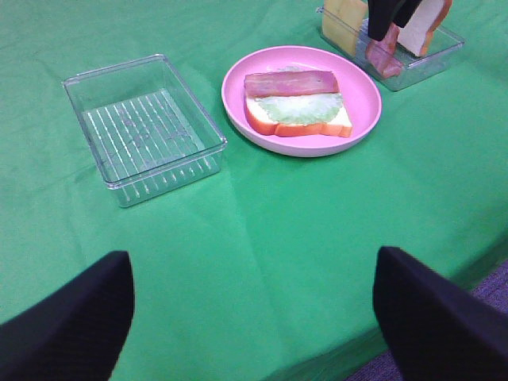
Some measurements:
The true length of the red ham strip near column 278, row 83, not its pixel size, is 0.126m.
Measured in 3D, the distance from the red ham strip near column 278, row 83 to the bread slice near column 415, row 37 is 0.261m.
From the camera's viewpoint, the farther of the red ham strip near column 278, row 83 and the bread slice near column 415, row 37 is the bread slice.
